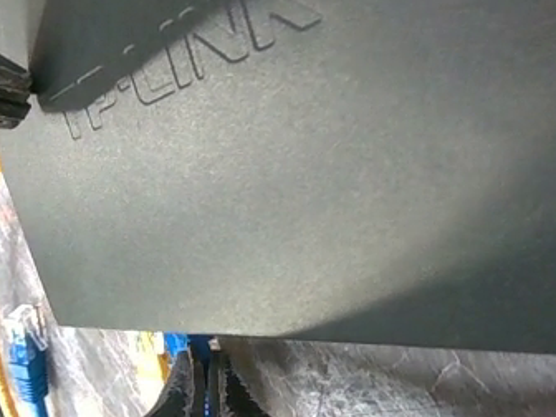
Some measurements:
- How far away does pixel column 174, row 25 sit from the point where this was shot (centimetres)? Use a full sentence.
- Seen from the camera, pixel column 174, row 25 lies at a depth of 10.4 cm.
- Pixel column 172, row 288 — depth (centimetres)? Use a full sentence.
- Measured from the camera, pixel column 172, row 288 is 12.6 cm away.
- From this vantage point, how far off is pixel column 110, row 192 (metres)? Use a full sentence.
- In camera coordinates, pixel column 110, row 192 has a depth of 0.133 m.
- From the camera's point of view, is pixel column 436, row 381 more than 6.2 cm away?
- yes
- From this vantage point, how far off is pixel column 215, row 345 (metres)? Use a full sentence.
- Looking through the camera, pixel column 215, row 345 is about 0.163 m away.
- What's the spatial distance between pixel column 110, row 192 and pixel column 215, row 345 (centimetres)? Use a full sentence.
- Between pixel column 110, row 192 and pixel column 215, row 345, the distance is 5.2 cm.
